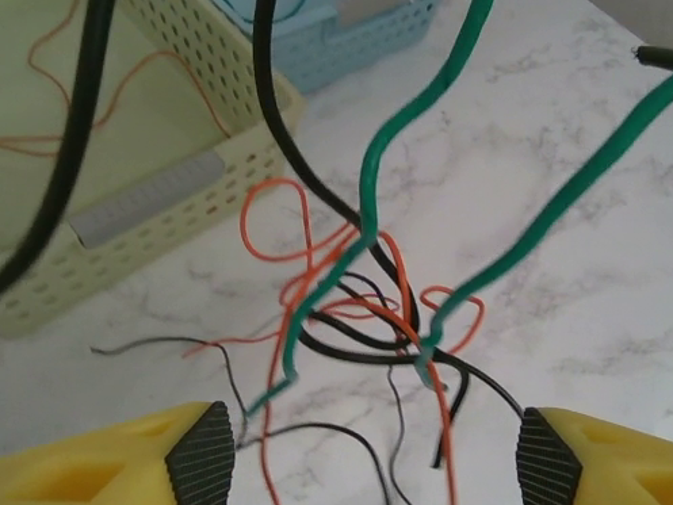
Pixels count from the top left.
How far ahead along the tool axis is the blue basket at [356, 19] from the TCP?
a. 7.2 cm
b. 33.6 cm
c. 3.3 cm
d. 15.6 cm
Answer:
b.
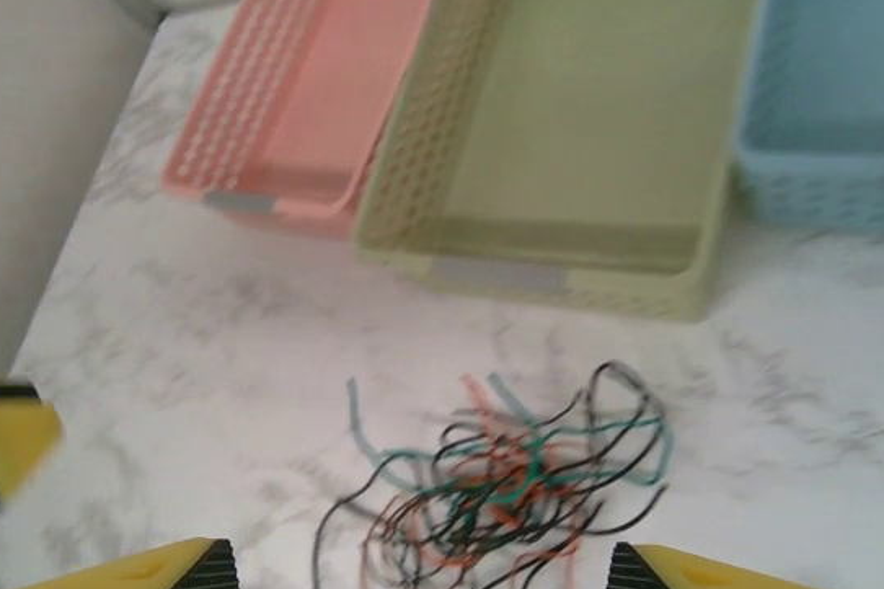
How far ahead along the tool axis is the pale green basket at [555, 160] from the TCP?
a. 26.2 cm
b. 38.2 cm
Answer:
b.
